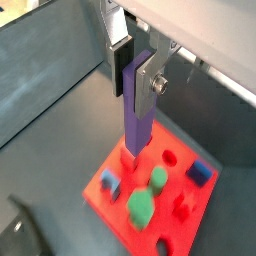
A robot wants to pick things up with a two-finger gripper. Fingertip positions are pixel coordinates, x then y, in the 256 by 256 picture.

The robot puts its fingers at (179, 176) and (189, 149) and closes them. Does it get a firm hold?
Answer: No

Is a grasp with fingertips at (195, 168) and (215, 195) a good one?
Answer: No

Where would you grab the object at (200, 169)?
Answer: [[183, 165], [211, 186]]

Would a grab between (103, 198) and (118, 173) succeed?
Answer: Yes

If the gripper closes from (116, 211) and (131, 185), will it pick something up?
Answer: No

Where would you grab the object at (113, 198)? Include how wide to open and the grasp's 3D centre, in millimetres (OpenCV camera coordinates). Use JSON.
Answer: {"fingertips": [[104, 195], [118, 176]], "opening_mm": 44, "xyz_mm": [-29, 93, 338]}

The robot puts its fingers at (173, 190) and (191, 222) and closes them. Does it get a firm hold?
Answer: Yes

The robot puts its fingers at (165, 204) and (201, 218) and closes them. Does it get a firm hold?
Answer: Yes

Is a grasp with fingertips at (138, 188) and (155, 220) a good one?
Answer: Yes

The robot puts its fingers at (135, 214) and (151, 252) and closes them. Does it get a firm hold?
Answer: No

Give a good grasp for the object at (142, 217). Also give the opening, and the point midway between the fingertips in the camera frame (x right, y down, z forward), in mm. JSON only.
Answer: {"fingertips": [[123, 197], [156, 220]], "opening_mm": 63, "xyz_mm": [26, 106, 270]}

